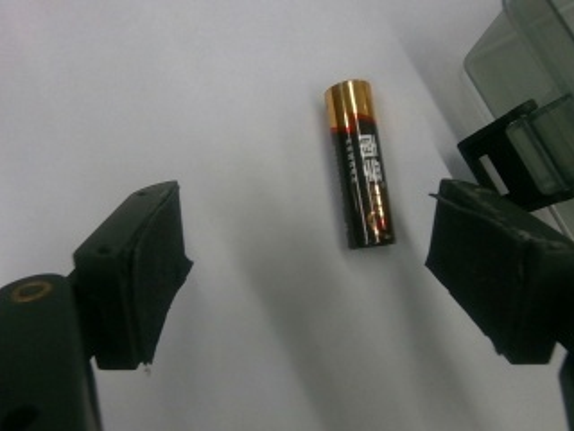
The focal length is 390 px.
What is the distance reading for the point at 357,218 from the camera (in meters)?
0.11

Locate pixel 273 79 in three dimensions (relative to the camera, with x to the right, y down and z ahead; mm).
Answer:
(-4, -45, 129)

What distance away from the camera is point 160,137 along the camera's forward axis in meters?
0.13

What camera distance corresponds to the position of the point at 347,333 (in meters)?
0.12

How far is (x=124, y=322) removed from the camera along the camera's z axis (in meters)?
0.07

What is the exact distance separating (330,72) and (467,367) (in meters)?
0.10

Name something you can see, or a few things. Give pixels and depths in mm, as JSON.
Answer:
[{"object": "battery", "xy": [361, 162], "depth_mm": 112}]

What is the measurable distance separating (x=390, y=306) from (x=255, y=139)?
68mm

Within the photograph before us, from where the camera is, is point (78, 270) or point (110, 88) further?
point (110, 88)

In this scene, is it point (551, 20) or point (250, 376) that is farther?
point (250, 376)

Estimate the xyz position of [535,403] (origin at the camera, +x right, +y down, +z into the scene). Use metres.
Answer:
(0.074, 0.056, 0.116)

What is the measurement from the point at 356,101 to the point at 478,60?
40 mm

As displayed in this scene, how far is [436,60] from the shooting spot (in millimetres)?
128

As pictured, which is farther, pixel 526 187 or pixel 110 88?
pixel 110 88

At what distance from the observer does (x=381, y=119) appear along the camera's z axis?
126 mm

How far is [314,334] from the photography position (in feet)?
0.39

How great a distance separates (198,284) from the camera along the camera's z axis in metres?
0.12

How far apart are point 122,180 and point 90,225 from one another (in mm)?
18
